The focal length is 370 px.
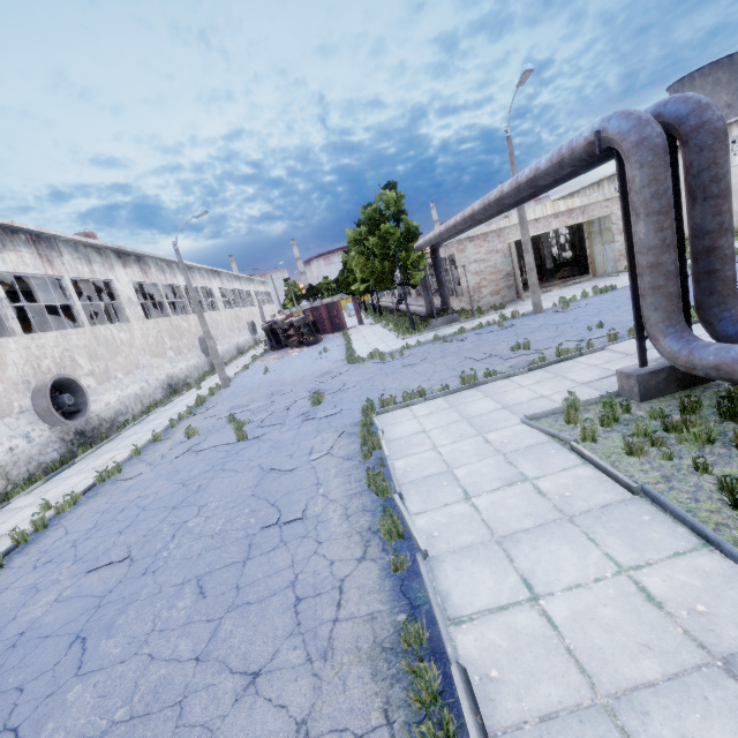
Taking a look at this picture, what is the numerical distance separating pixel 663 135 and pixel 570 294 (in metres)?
17.9

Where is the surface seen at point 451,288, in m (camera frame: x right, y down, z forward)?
(7.19, -6.99, 32.19)

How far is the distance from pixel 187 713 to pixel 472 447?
5692 mm

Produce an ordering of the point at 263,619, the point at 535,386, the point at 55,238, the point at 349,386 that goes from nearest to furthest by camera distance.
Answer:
the point at 263,619, the point at 535,386, the point at 349,386, the point at 55,238

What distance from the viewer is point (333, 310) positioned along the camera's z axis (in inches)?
1491

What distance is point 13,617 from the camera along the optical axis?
606 cm

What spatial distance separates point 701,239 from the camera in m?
6.39

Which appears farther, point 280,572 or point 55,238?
point 55,238

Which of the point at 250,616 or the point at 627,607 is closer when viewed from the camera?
the point at 627,607

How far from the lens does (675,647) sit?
10.3 ft

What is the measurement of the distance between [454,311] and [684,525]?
923 inches

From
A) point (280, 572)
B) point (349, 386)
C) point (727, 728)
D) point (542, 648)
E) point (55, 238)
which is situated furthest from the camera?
point (55, 238)

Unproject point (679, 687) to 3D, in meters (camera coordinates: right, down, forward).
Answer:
(2.43, 2.49, 2.88)

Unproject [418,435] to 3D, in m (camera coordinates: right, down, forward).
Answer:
(1.15, 1.56, 8.68)

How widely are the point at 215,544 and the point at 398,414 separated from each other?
5534 millimetres

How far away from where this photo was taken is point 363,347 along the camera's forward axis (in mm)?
23766

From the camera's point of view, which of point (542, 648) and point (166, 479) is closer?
point (542, 648)

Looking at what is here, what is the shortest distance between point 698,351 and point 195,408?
62.9 feet

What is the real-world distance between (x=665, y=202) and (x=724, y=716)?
661cm

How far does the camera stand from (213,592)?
5.36 meters

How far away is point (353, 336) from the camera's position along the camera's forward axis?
31.4 metres

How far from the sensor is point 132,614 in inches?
212

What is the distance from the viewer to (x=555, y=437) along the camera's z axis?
6906 millimetres
